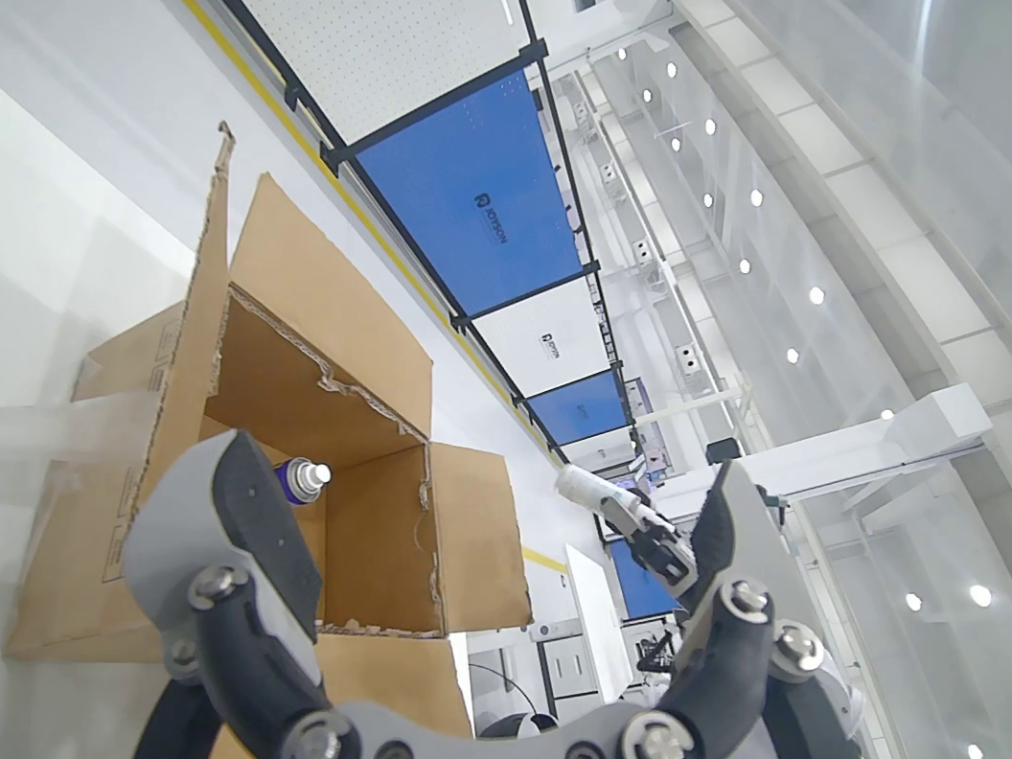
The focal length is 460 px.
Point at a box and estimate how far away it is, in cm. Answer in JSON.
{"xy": [282, 345], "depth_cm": 38.2}
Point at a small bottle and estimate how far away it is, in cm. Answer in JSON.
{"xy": [303, 478], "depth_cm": 41.5}
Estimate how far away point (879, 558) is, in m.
5.51
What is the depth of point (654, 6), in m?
5.15
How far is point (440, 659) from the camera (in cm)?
43.6
